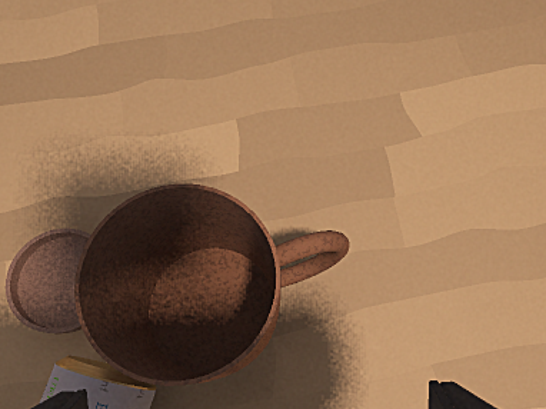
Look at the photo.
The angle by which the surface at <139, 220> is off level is 89°.
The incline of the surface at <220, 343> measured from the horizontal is 0°.
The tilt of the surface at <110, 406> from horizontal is 33°.
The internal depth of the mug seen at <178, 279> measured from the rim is 3.8in.
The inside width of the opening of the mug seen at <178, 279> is 3.2in.
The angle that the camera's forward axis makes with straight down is 19°.
